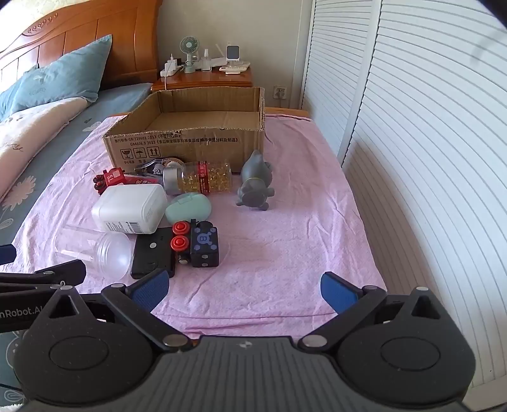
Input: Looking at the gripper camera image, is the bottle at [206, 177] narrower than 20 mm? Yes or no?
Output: no
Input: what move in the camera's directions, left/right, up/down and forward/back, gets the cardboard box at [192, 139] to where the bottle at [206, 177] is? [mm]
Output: 23 mm to the right, then 57 mm down, then 9 mm back
